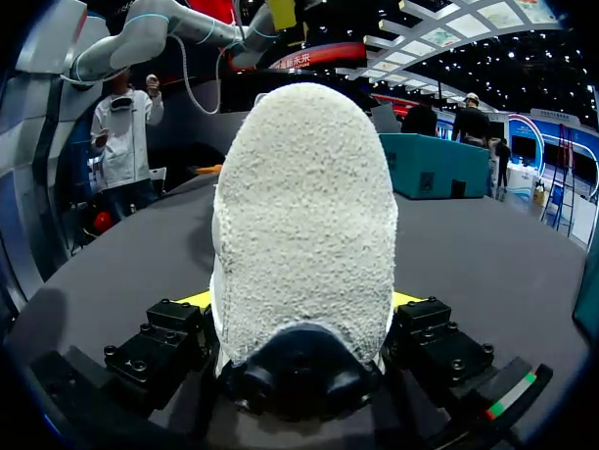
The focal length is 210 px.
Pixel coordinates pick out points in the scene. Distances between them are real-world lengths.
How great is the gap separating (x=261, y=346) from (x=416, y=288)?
0.151 metres

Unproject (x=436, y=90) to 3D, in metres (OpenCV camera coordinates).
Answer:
(4.815, -4.606, 4.931)

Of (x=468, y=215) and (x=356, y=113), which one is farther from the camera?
(x=468, y=215)

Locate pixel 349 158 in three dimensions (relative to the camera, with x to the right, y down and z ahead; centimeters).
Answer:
(1.5, -2.0, 6.0)

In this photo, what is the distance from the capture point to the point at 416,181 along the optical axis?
384 mm

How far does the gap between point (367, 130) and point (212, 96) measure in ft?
9.176

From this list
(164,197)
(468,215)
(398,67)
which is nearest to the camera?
(468,215)

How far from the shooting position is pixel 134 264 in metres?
0.184

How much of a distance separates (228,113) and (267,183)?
2.693 m

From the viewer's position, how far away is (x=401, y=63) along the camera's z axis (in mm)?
4548

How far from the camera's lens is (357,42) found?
400.0cm

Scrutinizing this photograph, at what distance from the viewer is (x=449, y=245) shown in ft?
0.704

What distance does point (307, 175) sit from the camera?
59 millimetres

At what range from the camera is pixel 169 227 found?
0.927 ft

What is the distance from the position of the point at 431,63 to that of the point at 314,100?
749.0 cm

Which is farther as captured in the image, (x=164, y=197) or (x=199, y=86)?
(x=199, y=86)

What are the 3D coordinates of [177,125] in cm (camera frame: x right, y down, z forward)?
(-161.0, -130.3, 216.3)

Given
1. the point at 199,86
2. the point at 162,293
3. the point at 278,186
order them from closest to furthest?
the point at 278,186
the point at 162,293
the point at 199,86

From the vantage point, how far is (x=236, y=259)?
0.196 feet

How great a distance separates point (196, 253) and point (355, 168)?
213mm

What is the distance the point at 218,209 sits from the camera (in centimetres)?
6.3

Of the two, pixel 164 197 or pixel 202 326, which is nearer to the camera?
pixel 202 326
